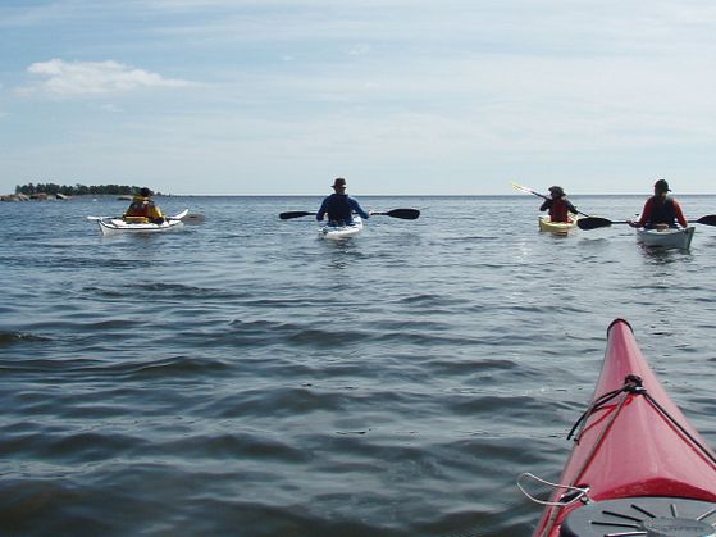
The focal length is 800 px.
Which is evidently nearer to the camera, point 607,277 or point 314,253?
point 607,277

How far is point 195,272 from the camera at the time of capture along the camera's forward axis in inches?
542

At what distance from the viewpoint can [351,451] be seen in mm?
4432

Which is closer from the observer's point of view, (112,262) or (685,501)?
(685,501)

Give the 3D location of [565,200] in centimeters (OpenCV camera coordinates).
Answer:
(573, -188, 2199)

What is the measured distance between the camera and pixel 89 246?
19733 mm

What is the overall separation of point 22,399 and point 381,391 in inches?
95.3

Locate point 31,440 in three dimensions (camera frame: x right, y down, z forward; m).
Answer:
(-1.84, 0.97, 4.64)

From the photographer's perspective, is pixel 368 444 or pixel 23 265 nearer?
pixel 368 444

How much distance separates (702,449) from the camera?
10.0 feet

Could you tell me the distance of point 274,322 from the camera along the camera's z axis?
28.2 ft

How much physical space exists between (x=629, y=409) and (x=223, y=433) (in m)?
2.39

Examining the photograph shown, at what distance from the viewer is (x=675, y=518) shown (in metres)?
2.36

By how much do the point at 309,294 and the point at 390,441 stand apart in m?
6.38

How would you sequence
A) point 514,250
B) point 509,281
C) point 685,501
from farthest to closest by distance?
point 514,250 > point 509,281 > point 685,501

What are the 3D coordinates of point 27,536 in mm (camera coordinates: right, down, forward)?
(-1405, 1140, 3498)

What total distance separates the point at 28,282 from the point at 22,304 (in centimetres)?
250

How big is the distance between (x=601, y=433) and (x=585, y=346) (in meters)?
4.01

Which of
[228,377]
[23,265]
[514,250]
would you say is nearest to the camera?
[228,377]

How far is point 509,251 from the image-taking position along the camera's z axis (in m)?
18.2

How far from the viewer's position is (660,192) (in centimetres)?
1709

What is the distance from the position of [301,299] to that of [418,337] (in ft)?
9.99

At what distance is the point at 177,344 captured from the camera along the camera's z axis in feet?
24.2
